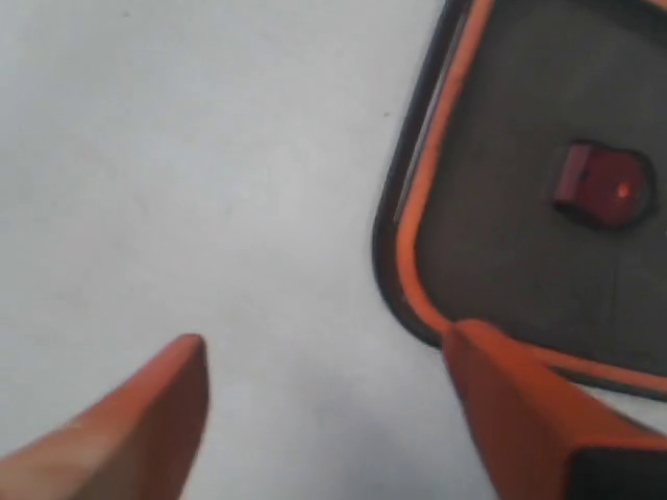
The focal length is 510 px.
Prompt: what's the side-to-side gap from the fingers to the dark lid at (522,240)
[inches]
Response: 2.9 inches right

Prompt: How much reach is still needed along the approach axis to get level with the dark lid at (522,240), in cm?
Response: ~8.6 centimetres

